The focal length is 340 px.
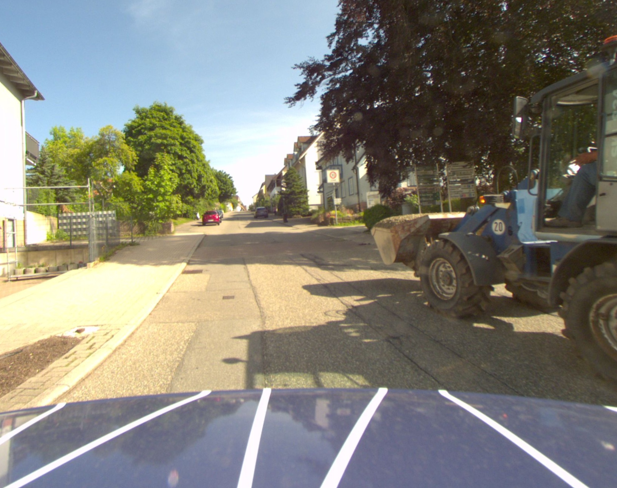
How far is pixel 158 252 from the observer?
42.2ft

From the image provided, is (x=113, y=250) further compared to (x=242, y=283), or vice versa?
(x=113, y=250)

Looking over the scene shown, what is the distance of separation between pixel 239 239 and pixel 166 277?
386 inches

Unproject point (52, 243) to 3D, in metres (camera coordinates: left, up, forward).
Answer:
(13.45, -0.01, 16.44)

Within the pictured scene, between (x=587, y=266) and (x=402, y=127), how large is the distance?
8751 mm

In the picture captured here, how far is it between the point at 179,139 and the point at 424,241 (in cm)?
2709

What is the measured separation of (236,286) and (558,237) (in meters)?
5.57

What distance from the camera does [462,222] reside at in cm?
592

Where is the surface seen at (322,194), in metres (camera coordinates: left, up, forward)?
(-1.34, 6.41, 44.10)

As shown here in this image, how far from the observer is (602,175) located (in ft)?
12.3

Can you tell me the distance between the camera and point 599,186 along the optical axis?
11.8 ft

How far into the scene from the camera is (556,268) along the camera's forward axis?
398cm

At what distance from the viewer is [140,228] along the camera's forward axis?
20743 mm

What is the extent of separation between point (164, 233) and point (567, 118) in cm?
2120

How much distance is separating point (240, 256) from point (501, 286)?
348 inches

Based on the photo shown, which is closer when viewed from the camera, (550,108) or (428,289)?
(550,108)

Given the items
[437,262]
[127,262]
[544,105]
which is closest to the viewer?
[544,105]

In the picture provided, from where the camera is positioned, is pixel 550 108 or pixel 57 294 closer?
pixel 550 108

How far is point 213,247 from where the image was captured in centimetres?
1480

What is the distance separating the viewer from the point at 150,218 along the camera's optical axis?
2117 centimetres

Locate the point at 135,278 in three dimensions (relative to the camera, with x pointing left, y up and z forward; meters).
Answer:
(4.43, -0.87, 8.28)

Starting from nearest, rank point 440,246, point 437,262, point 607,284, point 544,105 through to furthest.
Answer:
1. point 607,284
2. point 544,105
3. point 437,262
4. point 440,246

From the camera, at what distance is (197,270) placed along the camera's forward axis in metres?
9.38
